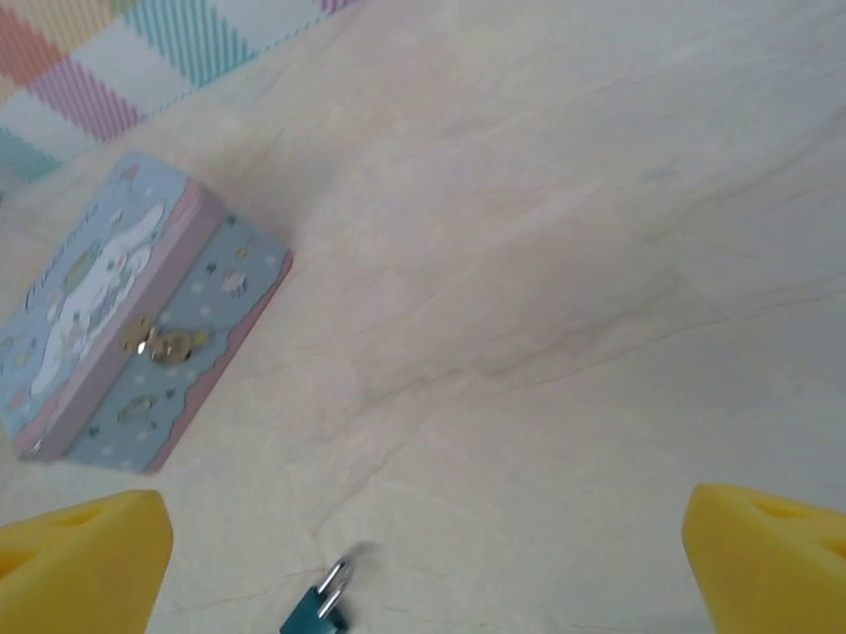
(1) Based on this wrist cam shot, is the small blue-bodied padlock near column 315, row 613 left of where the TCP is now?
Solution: Yes.
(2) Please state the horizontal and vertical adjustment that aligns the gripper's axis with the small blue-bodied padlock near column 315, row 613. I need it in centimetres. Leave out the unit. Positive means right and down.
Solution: [-4.6, 14.1]
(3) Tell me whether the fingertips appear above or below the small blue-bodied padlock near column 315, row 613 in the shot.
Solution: Above.
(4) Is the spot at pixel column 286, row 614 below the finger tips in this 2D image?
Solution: Yes.
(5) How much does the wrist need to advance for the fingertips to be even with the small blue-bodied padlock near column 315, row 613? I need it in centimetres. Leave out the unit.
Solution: 7.6
